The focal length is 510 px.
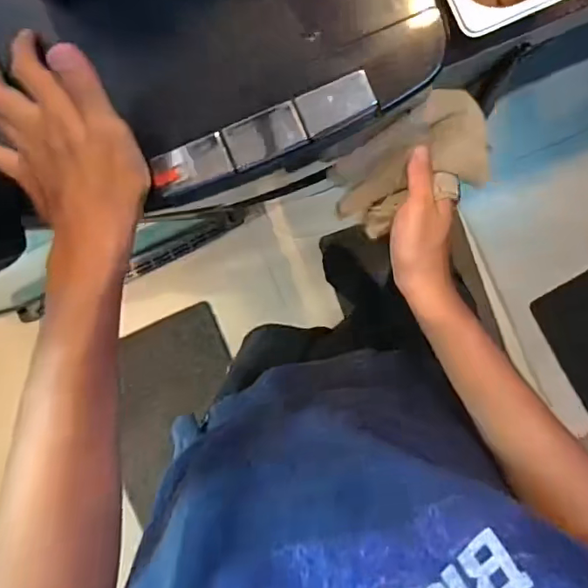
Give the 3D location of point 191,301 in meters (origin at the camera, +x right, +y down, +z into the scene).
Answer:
(-0.266, -0.007, 1.510)

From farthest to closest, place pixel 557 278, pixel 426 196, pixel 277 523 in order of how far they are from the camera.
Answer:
pixel 557 278, pixel 426 196, pixel 277 523

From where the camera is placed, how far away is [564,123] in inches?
62.39

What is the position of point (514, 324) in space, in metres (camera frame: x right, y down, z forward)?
(0.638, 0.073, 1.415)

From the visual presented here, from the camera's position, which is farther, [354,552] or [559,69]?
[559,69]

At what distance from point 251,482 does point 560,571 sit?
7.71 inches

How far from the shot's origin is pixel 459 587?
0.280 meters

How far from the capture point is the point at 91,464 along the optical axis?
1.238ft

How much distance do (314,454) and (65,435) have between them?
162 millimetres

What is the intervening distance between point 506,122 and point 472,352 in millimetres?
1545

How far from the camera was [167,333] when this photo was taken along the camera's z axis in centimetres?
136.5

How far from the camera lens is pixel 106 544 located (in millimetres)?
398

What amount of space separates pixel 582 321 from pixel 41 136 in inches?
64.83

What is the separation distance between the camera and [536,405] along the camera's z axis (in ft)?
1.310

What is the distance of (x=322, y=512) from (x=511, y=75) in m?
1.611

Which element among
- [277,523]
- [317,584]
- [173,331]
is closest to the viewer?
[317,584]

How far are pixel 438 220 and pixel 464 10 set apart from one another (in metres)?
0.181

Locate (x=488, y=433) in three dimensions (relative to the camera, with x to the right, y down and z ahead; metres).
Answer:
(0.156, 0.102, 0.408)

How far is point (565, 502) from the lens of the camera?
382 mm

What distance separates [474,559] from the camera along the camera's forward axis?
29.1 centimetres

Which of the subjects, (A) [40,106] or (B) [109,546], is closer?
(A) [40,106]

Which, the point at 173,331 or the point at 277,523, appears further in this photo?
the point at 173,331

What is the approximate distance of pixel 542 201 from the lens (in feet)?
5.967
